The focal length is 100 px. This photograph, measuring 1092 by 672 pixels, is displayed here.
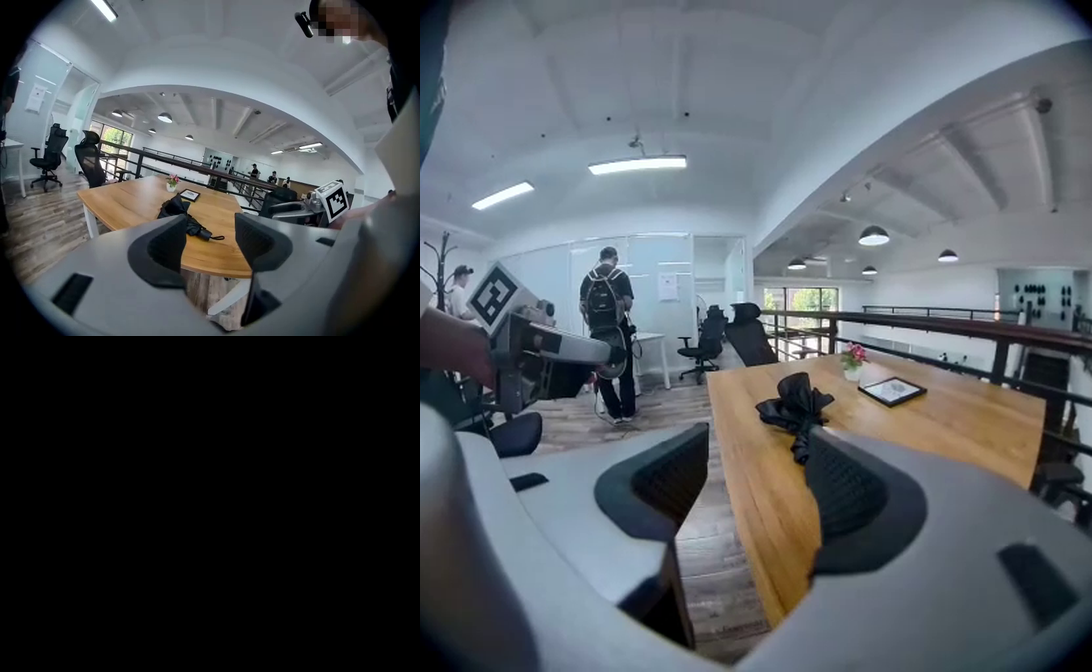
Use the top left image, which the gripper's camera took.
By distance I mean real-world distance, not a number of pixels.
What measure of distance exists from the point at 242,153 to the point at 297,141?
2.93 meters

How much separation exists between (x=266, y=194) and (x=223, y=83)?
1785 millimetres

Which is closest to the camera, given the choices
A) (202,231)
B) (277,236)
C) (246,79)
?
(277,236)

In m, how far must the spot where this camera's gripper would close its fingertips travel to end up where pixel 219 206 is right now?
0.71

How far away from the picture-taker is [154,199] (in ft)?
1.88

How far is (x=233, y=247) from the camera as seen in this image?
35.3 cm

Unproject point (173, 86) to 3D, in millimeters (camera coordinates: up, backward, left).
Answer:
(1327, -1312, 602)

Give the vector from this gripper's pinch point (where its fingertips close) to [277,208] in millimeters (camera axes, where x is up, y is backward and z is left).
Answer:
(-70, -134, -188)

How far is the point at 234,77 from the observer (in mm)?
1228

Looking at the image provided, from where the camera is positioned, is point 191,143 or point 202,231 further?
point 191,143

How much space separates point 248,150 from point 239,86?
453.8 cm

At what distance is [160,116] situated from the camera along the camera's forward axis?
2863 millimetres

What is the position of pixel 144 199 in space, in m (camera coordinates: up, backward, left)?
(-0.201, -0.528, 0.407)

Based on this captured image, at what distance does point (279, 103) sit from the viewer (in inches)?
47.59

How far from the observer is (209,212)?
2.085ft

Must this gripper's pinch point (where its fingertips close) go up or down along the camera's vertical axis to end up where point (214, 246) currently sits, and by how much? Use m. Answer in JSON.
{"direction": "down", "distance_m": 0.274}

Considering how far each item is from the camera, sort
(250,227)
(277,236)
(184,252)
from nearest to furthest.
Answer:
(277,236) < (250,227) < (184,252)

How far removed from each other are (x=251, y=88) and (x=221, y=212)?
67.38 inches

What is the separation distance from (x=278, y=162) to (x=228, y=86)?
5.69 meters

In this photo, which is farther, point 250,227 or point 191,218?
point 191,218

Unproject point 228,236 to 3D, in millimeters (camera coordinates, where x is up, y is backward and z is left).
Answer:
(-346, -431, -92)

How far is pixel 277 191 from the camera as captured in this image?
3.863 ft

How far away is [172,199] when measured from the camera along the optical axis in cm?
39.0

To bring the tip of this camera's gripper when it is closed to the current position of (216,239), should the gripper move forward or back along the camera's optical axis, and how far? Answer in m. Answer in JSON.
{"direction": "forward", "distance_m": 0.233}

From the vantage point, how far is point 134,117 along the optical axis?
429.6 cm

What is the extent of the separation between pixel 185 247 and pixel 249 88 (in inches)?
74.44
